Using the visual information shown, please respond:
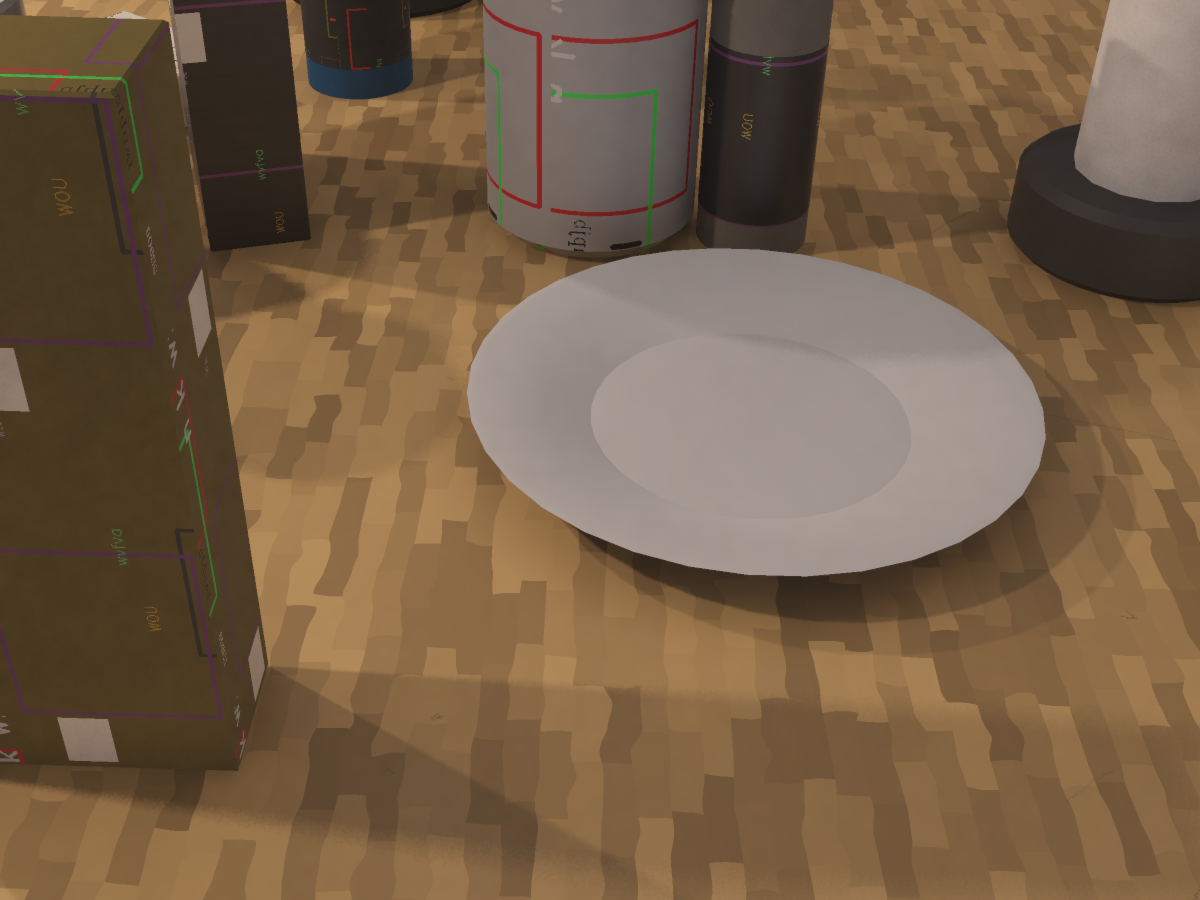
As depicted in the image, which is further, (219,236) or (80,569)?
(219,236)

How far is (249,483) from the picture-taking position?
1.535ft

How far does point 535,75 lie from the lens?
54.5 centimetres

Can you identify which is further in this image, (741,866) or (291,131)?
(291,131)

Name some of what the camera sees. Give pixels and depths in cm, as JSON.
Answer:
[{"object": "plate", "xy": [756, 412], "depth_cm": 49.9}]

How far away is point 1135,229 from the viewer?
0.554m

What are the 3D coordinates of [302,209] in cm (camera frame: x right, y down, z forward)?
(-11.9, -9.7, 58.8)

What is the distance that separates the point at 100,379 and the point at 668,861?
173mm

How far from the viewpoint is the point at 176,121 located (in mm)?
302

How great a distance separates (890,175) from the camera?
65.9 cm

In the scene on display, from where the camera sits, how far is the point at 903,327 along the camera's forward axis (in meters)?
0.530

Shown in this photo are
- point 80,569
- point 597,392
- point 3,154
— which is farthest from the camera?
point 597,392

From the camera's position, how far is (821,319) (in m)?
0.540

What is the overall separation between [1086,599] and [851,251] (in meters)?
0.214

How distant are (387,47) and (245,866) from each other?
0.459 meters

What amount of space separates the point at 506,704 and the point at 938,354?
21.6 cm

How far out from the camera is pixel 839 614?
1.395 feet

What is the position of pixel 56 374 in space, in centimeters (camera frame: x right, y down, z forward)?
(-11.2, -1.5, 30.0)
